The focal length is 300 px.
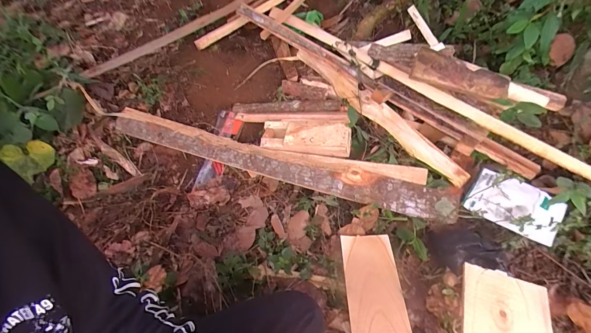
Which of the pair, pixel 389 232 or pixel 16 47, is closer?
pixel 389 232

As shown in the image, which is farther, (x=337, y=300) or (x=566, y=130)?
(x=566, y=130)

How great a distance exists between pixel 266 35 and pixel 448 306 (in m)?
1.013

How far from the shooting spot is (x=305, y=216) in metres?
0.793

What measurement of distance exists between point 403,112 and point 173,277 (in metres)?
0.763

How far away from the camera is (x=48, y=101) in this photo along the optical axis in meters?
0.947

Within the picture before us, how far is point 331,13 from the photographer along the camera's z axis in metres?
1.263

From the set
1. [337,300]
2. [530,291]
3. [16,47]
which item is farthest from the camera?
[16,47]

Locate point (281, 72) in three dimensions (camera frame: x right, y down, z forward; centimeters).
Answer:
(-5.1, -33.4, 106.1)

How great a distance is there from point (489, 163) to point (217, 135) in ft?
2.563

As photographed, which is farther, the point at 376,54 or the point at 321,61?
the point at 321,61

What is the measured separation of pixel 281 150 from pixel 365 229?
0.328 meters

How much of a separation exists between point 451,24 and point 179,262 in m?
1.097

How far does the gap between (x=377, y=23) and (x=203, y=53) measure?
2.130 feet

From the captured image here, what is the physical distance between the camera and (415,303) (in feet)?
2.171

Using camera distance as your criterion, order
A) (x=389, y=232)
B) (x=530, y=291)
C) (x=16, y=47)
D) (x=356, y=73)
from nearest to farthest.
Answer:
(x=530, y=291)
(x=389, y=232)
(x=356, y=73)
(x=16, y=47)

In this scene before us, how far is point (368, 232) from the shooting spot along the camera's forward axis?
0.764 m

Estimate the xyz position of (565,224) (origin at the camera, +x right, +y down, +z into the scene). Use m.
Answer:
(0.625, 0.135, 0.690)

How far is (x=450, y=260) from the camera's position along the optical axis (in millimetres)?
676

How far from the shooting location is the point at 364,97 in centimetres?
89.8

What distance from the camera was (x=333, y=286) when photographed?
0.693m

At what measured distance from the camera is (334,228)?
816 millimetres

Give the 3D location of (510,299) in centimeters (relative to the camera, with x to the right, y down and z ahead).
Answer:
(34.2, 21.1, 47.3)
